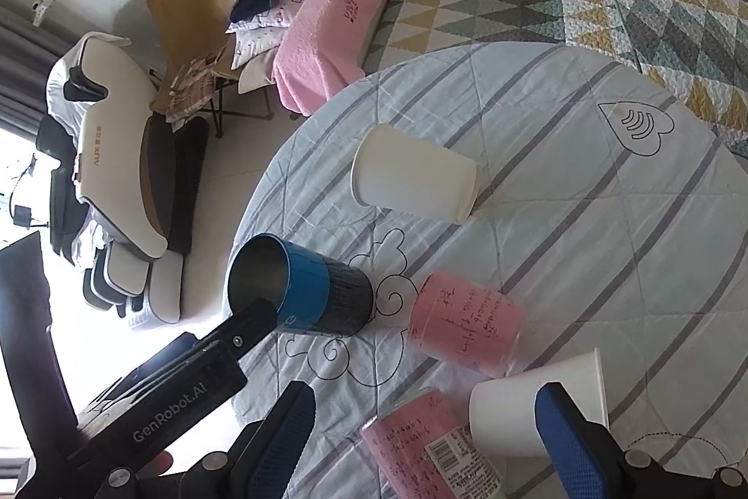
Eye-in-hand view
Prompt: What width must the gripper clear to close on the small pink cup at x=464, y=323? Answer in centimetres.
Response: 6.8

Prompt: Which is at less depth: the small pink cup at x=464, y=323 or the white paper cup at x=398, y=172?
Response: small pink cup

